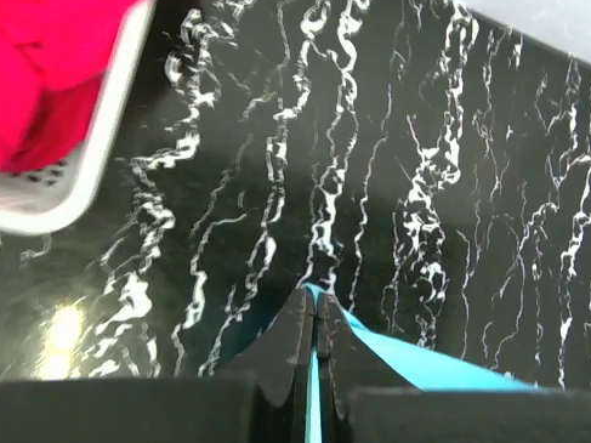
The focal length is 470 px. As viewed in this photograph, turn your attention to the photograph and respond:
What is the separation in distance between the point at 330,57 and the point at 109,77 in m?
0.244

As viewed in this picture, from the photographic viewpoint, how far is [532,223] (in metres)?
0.546

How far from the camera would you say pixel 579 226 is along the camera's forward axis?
0.564 meters

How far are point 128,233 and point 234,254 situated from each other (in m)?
0.097

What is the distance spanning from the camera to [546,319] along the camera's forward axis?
1.757ft

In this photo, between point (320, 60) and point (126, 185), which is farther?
point (320, 60)

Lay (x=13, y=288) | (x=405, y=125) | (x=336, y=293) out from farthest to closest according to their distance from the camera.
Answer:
(x=405, y=125) → (x=336, y=293) → (x=13, y=288)

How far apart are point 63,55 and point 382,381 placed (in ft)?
1.232

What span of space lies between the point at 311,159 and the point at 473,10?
0.283m

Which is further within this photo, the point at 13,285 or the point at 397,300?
the point at 397,300

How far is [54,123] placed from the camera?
399 millimetres

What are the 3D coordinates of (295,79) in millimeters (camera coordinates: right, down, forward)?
(1, -145, 492)

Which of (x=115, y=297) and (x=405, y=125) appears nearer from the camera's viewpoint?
(x=115, y=297)

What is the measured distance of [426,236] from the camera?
509 mm

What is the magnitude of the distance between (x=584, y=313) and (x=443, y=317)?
0.198m

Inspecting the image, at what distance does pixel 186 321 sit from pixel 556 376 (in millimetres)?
428

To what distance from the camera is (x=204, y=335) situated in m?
0.438

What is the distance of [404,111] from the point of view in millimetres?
520

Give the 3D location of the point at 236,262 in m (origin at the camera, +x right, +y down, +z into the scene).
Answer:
(-0.056, 0.040, 0.454)

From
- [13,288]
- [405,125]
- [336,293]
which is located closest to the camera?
[13,288]

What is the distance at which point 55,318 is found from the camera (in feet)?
1.344

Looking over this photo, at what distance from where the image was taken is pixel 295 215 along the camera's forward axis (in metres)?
0.474

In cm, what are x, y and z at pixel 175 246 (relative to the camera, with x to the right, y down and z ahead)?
(-11.0, 2.4, 44.2)
